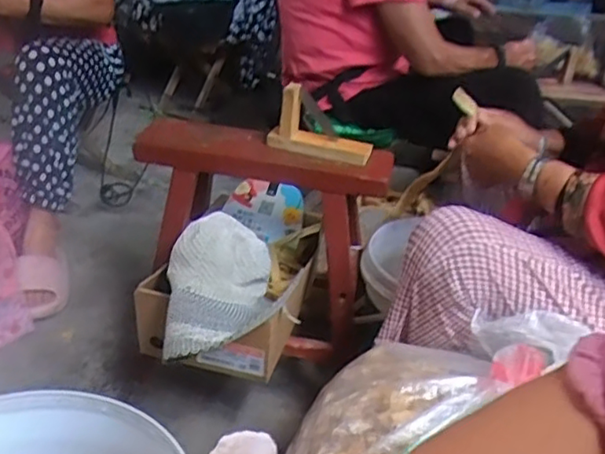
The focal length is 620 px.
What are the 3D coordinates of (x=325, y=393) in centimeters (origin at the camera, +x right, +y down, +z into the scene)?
(2.9, 20.6, 76.9)

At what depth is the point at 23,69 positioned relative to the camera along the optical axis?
118.7 cm

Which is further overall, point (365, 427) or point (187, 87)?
point (187, 87)

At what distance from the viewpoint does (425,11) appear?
1223 mm

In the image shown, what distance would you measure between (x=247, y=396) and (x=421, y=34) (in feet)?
2.566

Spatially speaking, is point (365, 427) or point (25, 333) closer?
point (365, 427)

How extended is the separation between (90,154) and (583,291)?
1.375 m

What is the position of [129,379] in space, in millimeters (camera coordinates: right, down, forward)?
(-309, 272, 1112)

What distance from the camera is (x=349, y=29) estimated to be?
4.504ft

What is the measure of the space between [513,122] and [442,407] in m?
0.514

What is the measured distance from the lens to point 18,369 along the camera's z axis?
113.4 centimetres

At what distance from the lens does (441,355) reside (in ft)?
2.604

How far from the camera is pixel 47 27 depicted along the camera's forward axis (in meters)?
1.334

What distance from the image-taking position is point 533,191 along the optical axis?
851 millimetres

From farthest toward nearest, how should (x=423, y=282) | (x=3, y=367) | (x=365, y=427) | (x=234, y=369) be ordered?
(x=3, y=367) > (x=234, y=369) > (x=423, y=282) > (x=365, y=427)

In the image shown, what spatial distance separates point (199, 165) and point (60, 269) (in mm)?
536

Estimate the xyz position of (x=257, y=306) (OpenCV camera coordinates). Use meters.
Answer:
(-0.067, 0.119, 0.931)

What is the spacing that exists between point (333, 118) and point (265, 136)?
507 millimetres

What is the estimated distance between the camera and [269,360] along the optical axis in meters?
0.915

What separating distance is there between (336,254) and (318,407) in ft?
0.960

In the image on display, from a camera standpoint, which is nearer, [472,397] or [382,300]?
[472,397]

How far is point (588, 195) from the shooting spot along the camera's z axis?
30.86 inches

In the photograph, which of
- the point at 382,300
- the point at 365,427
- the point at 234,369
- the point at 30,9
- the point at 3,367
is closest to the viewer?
the point at 365,427
